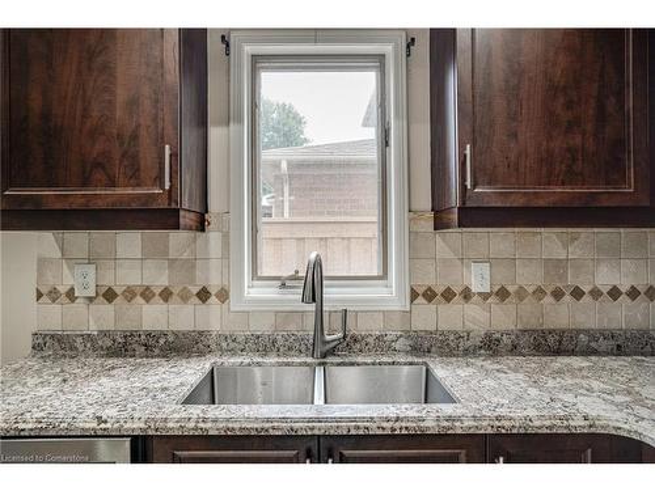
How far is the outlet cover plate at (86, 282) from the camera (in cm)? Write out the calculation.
Endpoints: (84, 263), (84, 298)
True size ≈ 12.6 cm
Apparent size = 298 - 263 = 35 px
Focal length ≈ 470 px
Depth = focal length * true size / apparent size = 470 * 12.6 / 35 = 169.2 cm
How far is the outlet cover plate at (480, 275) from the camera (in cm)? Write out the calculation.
Endpoints: (480, 261), (481, 293)
True size ≈ 11.7 cm
Apparent size = sqrt((481 - 480)^2 + (293 - 261)^2) = 32 px
Depth = focal length * true size / apparent size = 470 * 11.7 / 32 = 171.8 cm
